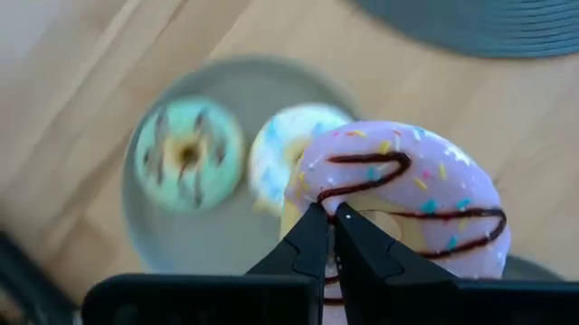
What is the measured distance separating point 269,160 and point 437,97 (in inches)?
6.11

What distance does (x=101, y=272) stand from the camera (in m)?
0.263

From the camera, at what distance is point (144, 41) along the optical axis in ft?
0.892

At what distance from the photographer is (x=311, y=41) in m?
0.260

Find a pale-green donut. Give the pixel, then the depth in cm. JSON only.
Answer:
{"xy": [188, 154], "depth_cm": 22.9}

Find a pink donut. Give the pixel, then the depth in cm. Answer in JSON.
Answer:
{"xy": [408, 181], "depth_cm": 10.2}

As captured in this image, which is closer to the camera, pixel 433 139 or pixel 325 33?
pixel 433 139

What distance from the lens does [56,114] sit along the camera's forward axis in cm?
27.5

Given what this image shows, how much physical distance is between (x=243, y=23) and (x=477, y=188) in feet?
0.787

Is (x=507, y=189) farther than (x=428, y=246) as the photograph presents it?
Yes

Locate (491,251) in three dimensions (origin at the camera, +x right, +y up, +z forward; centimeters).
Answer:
(7.1, -3.0, 10.3)

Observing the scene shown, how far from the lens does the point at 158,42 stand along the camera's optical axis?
0.888 feet

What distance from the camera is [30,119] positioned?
27.6 cm

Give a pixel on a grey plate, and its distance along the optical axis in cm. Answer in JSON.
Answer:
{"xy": [226, 95], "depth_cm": 25.1}

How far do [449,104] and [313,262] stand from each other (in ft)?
0.782

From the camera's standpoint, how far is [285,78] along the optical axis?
0.257 metres

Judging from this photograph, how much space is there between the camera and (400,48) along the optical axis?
0.253m

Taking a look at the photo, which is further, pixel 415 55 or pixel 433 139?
pixel 415 55

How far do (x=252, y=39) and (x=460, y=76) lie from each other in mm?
184

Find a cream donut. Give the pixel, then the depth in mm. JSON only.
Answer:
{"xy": [291, 143], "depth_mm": 222}

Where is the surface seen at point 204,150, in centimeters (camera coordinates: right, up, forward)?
(-6.9, 1.3, 23.1)
